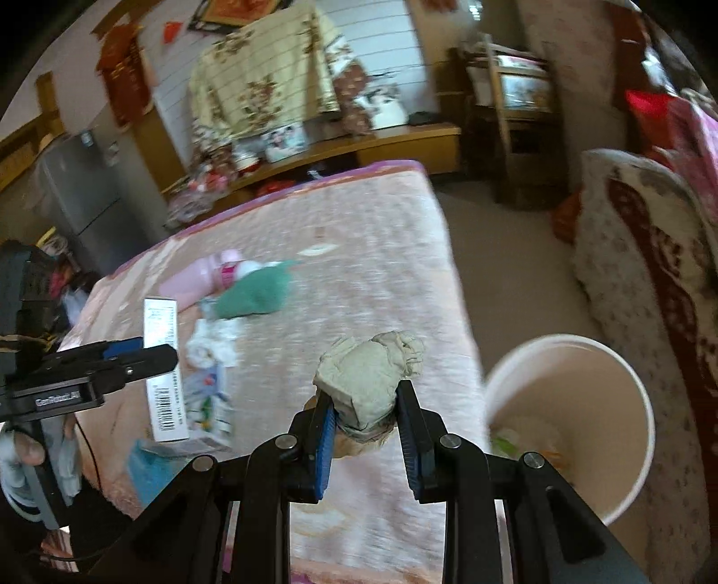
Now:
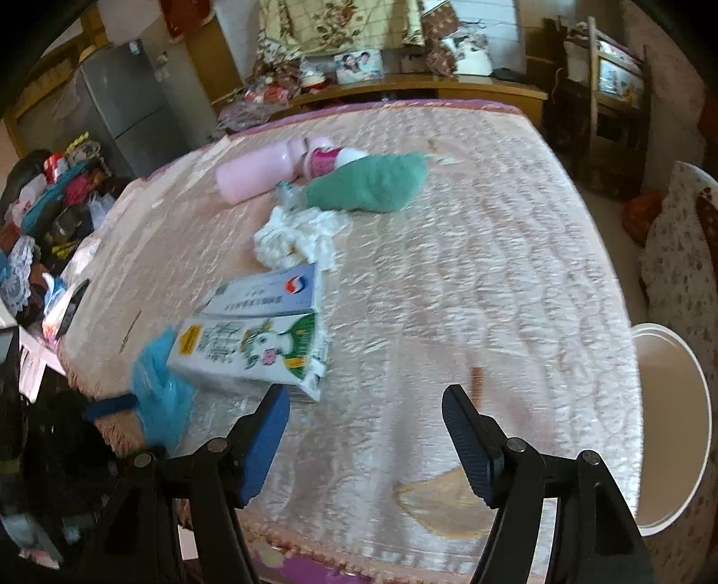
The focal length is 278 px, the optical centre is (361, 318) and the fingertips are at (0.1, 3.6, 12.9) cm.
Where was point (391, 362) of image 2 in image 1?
[267, 424]
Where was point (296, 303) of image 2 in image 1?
[210, 393]
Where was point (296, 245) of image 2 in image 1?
[210, 351]
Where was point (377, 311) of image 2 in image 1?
[260, 391]
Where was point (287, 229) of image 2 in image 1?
[204, 339]
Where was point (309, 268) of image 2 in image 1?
[216, 367]
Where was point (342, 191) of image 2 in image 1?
[237, 304]
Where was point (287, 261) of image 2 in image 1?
[206, 363]
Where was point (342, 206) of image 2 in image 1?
[241, 314]
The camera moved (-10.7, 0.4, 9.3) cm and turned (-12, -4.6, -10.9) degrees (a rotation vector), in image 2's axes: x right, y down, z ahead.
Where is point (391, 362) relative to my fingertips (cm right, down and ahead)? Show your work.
Same point in image 1: (267, 424)
Lens distortion: too large to triangulate
Depth by eye ≈ 18.1 cm
Right of the camera = (x − centre x) × depth / focal length = (391 − 361) × 18.1 / 278 = 2.0 cm
Down from the camera = (y − centre y) × depth / focal length = (362 − 318) × 18.1 / 278 = 2.9 cm
Offset = (right, down, depth) − fingertips = (2.0, 2.9, 18.1) − (0.1, 3.6, 12.9) = (1.9, -0.7, 5.2) cm
Would the fingertips close on that exact spot? no
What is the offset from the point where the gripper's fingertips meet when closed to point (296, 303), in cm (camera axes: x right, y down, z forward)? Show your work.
Same point in image 1: (210, 393)
Lens distortion: too large to triangulate
Depth by eye ≈ 20.0 cm
Right of the camera = (x − centre x) × depth / focal length = (296 − 361) × 20.0 / 278 = -4.7 cm
Down from the camera = (y − centre y) × depth / focal length = (303 − 318) × 20.0 / 278 = -1.1 cm
Offset = (right, down, depth) − fingertips = (-4.7, -1.1, 20.0) − (0.1, 3.6, 12.9) = (-4.8, -4.7, 7.1) cm
Would the fingertips close on that exact spot? no
